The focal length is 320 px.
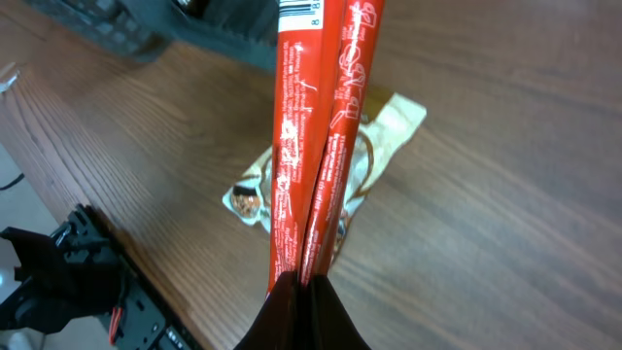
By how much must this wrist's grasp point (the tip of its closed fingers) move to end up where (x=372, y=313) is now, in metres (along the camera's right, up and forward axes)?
(0.067, -0.110, 0.231)

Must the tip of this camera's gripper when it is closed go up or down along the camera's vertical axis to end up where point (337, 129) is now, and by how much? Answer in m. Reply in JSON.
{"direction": "up", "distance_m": 0.046}

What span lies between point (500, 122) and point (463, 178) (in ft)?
0.239

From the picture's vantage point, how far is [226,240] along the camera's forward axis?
407 mm

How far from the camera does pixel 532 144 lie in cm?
32.1

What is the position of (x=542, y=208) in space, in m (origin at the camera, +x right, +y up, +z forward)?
(0.228, -0.034, 0.303)

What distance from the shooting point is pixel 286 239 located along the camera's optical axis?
0.087m

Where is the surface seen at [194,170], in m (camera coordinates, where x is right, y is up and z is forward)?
(-0.164, 0.004, 0.454)

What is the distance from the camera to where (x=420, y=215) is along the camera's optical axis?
33.8 cm

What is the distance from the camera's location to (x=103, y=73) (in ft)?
1.933

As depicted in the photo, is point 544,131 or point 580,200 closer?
point 580,200

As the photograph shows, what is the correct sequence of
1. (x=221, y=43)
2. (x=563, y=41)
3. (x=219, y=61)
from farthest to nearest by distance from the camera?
(x=219, y=61), (x=563, y=41), (x=221, y=43)

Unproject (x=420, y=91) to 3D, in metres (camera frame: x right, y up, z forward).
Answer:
(0.134, 0.098, 0.375)

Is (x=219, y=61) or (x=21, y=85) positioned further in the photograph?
(x=21, y=85)

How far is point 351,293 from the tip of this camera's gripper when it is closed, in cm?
26.5

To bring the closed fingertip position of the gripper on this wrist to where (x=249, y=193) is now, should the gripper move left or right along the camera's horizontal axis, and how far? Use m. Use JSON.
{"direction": "left", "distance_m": 0.072}

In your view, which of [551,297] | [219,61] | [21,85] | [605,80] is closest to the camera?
[551,297]

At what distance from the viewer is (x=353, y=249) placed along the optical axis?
1.150ft

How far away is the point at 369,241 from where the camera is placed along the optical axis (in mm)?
347

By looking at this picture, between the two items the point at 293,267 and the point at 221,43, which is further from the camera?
the point at 221,43

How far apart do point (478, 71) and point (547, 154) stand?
0.383 feet

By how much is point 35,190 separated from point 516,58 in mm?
774

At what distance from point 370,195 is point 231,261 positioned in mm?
192

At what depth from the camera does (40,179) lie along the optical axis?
56.9cm

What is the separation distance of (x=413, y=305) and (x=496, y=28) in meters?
0.328

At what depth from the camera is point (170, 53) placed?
53.9 centimetres

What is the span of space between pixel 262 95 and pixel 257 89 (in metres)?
0.015
